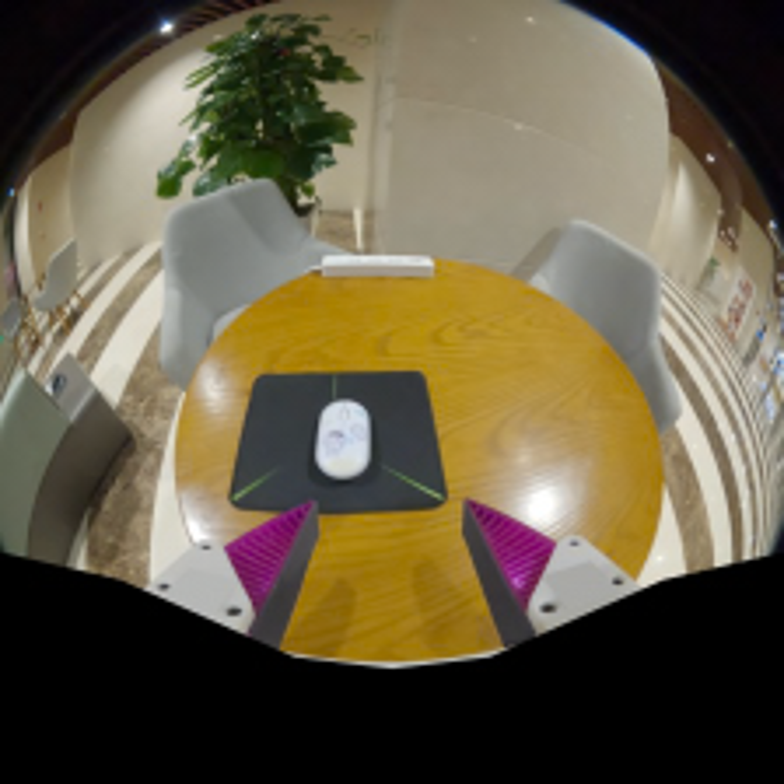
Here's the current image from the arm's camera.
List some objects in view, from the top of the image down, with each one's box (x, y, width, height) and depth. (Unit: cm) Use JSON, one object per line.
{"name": "gray chair", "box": [161, 178, 185, 210], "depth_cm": 89.7}
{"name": "gray chair", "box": [528, 220, 154, 210], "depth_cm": 92.1}
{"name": "white power strip", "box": [322, 256, 112, 20], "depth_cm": 59.4}
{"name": "black mouse pad", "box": [228, 371, 220, 143], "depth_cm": 32.7}
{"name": "white computer mouse", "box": [315, 399, 56, 81], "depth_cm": 32.3}

